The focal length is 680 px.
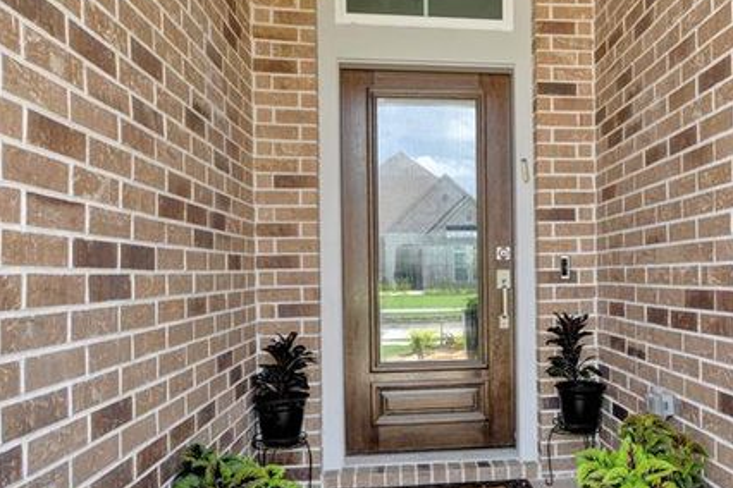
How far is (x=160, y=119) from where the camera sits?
224 centimetres

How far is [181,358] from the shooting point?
234cm

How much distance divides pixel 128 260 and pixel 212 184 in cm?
88

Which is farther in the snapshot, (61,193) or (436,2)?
(436,2)

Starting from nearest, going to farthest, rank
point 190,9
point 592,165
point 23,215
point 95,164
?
1. point 23,215
2. point 95,164
3. point 190,9
4. point 592,165

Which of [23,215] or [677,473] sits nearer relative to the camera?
[23,215]

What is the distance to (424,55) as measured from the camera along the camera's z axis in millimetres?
3418

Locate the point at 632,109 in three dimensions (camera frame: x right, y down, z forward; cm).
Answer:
(116, -59, 282)

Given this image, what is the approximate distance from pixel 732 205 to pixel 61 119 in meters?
1.78

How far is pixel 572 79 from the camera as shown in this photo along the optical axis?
338 cm

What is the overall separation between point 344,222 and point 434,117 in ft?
2.32

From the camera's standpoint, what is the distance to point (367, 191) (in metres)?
3.52

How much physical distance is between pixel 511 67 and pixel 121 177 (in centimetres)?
216

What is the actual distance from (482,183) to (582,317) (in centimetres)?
86

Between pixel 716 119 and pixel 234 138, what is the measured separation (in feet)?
6.60

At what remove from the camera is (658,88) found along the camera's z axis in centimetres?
253

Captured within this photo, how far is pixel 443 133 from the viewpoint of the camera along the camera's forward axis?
352 cm

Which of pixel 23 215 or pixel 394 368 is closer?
pixel 23 215

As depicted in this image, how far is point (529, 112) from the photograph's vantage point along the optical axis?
11.2 ft

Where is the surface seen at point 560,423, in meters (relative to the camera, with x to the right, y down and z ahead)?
(0.96, 0.89, 3.23)

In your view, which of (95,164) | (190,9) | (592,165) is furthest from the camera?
(592,165)

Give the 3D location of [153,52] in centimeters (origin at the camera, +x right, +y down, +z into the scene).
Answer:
(-61, -57, 221)

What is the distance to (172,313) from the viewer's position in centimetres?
228
